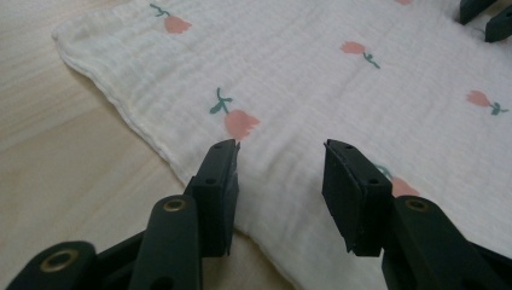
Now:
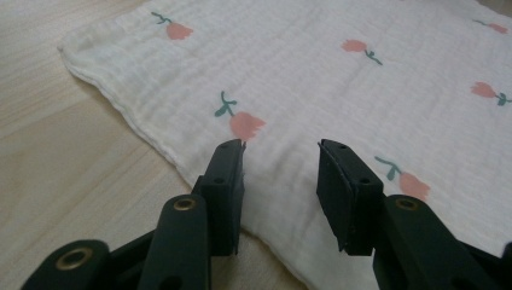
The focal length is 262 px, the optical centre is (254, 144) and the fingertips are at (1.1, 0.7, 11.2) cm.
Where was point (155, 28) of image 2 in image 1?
[153, 20]
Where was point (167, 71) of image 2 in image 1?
[163, 66]
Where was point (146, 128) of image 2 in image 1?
[141, 123]
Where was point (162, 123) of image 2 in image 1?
[157, 119]
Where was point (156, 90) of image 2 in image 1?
[152, 84]
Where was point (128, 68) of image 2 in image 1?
[124, 61]
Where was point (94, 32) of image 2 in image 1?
[90, 21]
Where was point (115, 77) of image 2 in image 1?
[110, 70]
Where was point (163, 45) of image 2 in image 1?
[160, 38]
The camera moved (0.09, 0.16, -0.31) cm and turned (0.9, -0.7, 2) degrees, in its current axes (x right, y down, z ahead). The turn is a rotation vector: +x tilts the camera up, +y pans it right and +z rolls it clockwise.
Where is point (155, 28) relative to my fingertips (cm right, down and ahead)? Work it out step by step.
Match in image 1: (153, 20)
Lens distortion: small
Without the rotation = (153, 20) rotated by (-0.9, 0.7, -2) degrees = (153, 29)
Shift in x = 153 - 155 = -2 px, too small to triangulate
Depth ≈ 15.7 cm
Right of the camera = (x - centre x) · depth / focal length = (155 - 254) · 15.7 / 262 = -5.9 cm
Down from the camera = (y - centre y) · depth / focal length = (28 - 144) · 15.7 / 262 = -7.0 cm
From the fingertips = (right, down, depth) - fingertips = (-5.9, -7.0, 15.7) - (1.1, 0.7, 11.2) = (-7.0, -7.7, 4.5) cm
Between the fingers? no
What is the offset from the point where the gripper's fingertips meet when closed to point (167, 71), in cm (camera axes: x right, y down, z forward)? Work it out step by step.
Match in image 1: (163, 66)
Lens distortion: small
Without the rotation = (163, 66) rotated by (-0.9, 0.7, -2) degrees = (164, 74)
Shift in x = 164 - 167 = -3 px, too small to triangulate
Depth ≈ 13.1 cm
Right of the camera = (x - centre x) · depth / focal length = (167 - 254) · 13.1 / 262 = -4.4 cm
Down from the camera = (y - centre y) · depth / focal length = (71 - 144) · 13.1 / 262 = -3.6 cm
From the fingertips = (right, down, depth) - fingertips = (-4.4, -3.6, 13.1) - (1.1, 0.7, 11.2) = (-5.5, -4.3, 1.9) cm
Between the fingers? no
